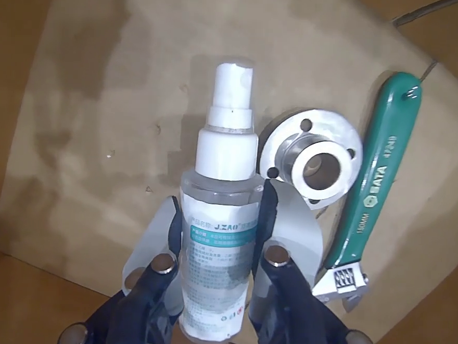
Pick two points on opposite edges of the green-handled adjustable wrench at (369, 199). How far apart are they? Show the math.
Physical size ≈ 13.3 cm
Endpoints: (337, 297), (412, 75)
Size in pixels = √((412 - 337)² + (297 - 75)²) = 234 px
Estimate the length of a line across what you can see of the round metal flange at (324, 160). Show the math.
Physical size ≈ 5.1 cm
Endpoints: (275, 128), (354, 180)
Size in pixels = √((354 - 275)² + (180 - 128)²) = 95 px
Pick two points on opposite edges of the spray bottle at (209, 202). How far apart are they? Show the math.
Physical size ≈ 3.3 cm
Endpoints: (181, 198), (258, 210)
Size in pixels = √((258 - 181)² + (210 - 198)²) = 78 px
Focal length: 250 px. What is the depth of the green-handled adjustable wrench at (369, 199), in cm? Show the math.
Distance from the camera = focal length · physical size / size in pixels = 250 · 13.3 / 234 = 14.2 cm
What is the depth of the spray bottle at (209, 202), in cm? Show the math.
Distance from the camera = focal length · physical size / size in pixels = 250 · 3.3 / 78 = 10.6 cm
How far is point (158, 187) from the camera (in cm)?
14.7
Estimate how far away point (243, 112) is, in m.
0.094
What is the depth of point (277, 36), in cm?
11.9
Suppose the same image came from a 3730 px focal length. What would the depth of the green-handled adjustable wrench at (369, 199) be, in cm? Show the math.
Distance from the camera = focal length · physical size / size in pixels = 3730 · 13.3 / 234 = 212.0 cm
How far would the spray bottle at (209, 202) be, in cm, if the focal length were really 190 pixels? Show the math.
Distance from the camera = focal length · physical size / size in pixels = 190 · 3.3 / 78 = 8.0 cm
